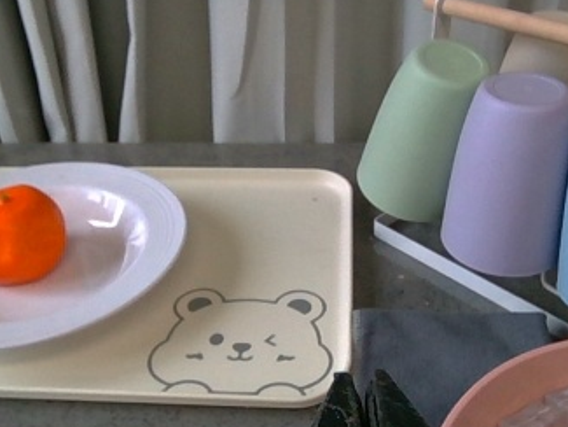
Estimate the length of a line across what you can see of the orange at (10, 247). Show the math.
True size ≈ 6.8 cm
Edges: (10, 186), (10, 284)
Size in pixels = 284 - 186 = 98 px
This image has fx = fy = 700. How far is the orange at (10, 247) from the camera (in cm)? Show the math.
Depth = focal length × true size / size in pixels = 700 × 6.8 / 98 = 48.6 cm
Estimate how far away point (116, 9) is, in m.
0.633
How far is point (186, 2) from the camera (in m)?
0.628
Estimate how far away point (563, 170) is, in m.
0.378
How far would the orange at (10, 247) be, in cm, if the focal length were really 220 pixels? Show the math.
Depth = focal length × true size / size in pixels = 220 × 6.8 / 98 = 15.3 cm
